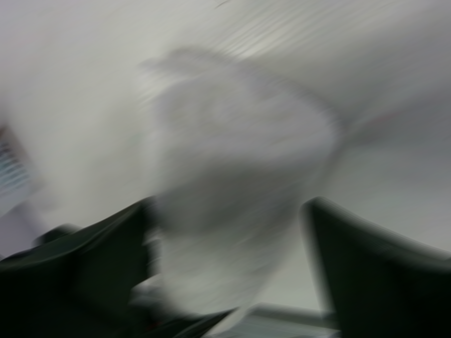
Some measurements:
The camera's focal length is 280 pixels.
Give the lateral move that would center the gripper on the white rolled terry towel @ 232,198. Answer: 0.2 centimetres to the right.
